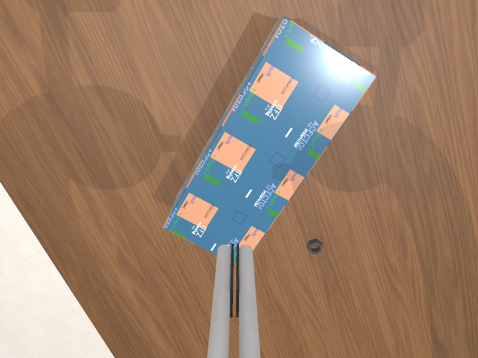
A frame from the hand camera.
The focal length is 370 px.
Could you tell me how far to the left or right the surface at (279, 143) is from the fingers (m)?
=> right: 0.031 m
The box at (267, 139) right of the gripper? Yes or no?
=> yes
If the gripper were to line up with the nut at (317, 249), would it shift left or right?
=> right
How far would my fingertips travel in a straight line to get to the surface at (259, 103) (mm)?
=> 127 mm
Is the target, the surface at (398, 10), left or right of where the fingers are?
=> right
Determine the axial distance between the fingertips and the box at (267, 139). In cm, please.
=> 11.6 cm
